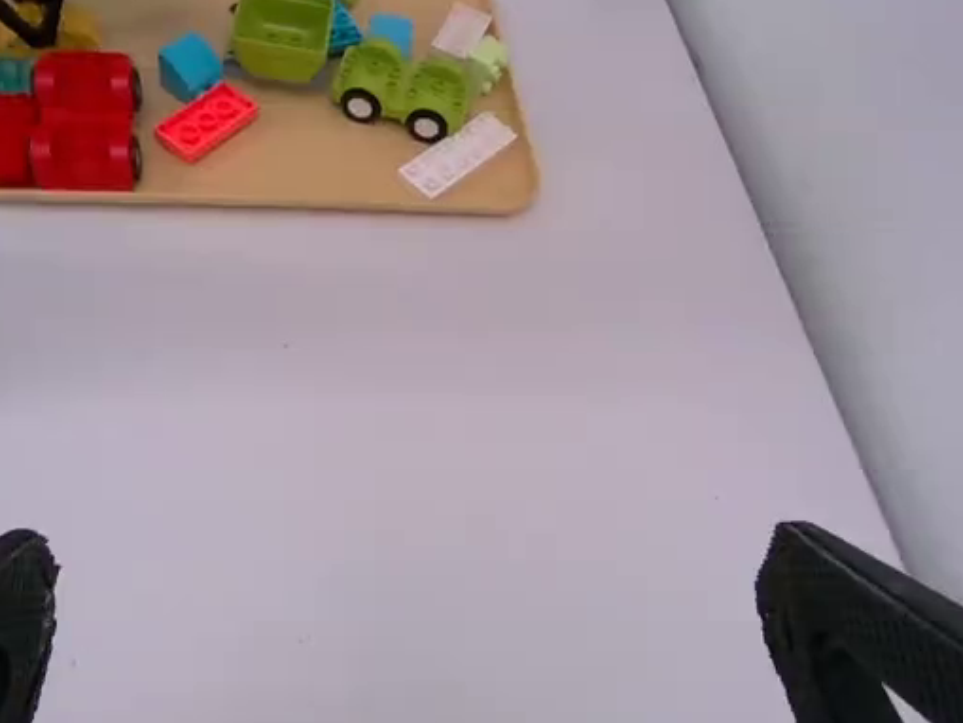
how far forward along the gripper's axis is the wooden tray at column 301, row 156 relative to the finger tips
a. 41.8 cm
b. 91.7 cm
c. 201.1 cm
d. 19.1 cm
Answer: a.
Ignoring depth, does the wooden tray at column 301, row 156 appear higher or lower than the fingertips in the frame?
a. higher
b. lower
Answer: a.
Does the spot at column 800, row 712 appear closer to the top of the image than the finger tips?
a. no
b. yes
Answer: a.
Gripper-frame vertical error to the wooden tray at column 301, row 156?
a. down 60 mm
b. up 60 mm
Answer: a.
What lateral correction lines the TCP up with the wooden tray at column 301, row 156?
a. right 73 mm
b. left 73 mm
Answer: b.
